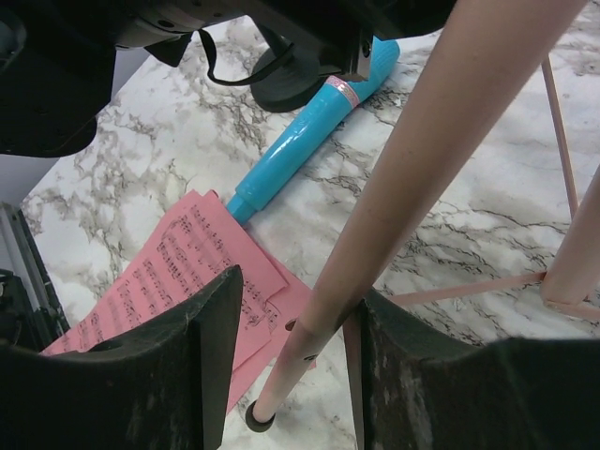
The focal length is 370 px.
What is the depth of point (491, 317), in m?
0.24
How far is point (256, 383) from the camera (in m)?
0.29
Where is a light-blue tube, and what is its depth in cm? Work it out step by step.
Location: (338, 97)
Edges: (298, 114), (324, 139)
Size in the image = √((324 - 298)² + (139 - 114)²) = 36 px
Actual size ≈ 3.3 cm
Depth = focal length · actual size / size in the image = 370 · 3.3 / 36 = 33.9 cm
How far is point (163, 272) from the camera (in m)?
0.37
